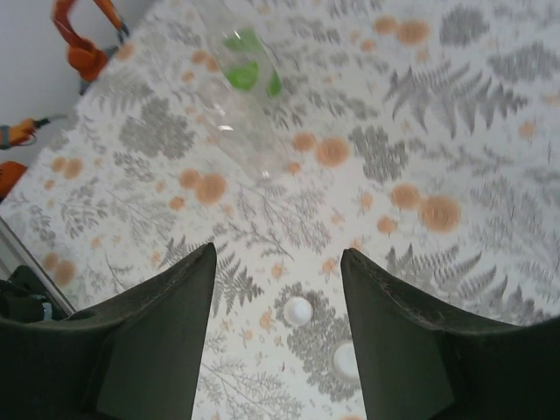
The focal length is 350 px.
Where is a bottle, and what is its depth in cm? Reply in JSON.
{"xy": [241, 57], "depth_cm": 39.3}
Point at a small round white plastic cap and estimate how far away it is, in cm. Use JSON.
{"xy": [298, 310], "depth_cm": 38.5}
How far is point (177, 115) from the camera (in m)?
0.54
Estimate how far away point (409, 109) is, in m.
0.42
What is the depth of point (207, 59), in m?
0.56
